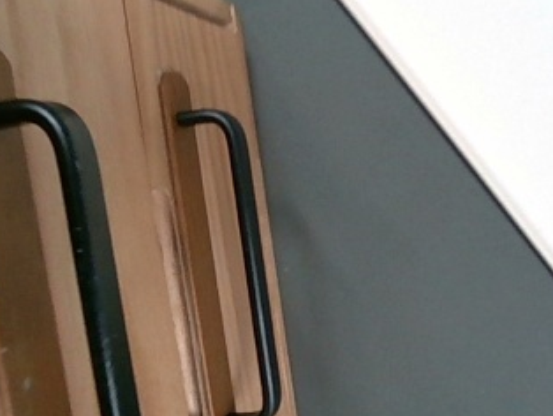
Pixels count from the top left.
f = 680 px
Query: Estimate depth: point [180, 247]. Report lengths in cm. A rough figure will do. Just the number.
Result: 32
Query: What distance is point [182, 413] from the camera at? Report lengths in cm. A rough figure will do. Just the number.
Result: 31
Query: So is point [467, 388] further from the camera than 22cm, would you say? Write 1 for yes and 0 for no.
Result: 1
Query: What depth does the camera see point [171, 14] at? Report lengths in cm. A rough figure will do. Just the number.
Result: 35
